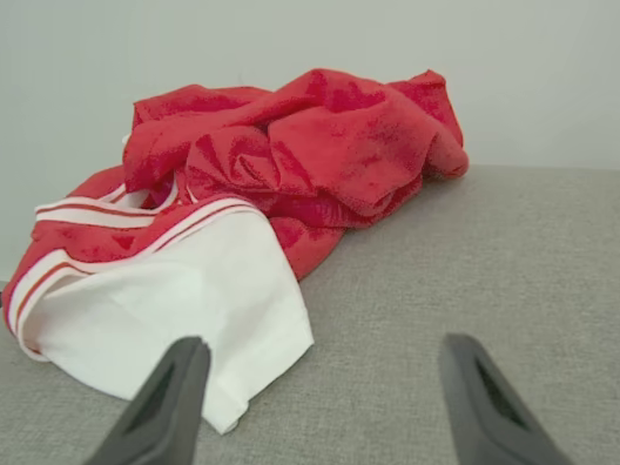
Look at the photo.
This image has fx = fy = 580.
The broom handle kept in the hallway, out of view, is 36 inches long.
[request] From the point near (264, 177), how far is point (408, 236) (cm)? Format: JSON
[reply] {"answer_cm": 9.1}
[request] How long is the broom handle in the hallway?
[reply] 36 inches long.
[request] How far away from the viewer does the point near (264, 177) sit (cm)? Format: JSON
[reply] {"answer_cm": 31.5}
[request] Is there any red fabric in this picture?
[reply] Yes, there is a crumpled piece of red fabric.
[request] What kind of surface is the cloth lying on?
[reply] It is lying on a flat, grey surface with a fine, speckled texture.
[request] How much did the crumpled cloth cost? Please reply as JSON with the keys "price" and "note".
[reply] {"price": null, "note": "The photo doesn't show what the cloth cost, so I can't tell."}
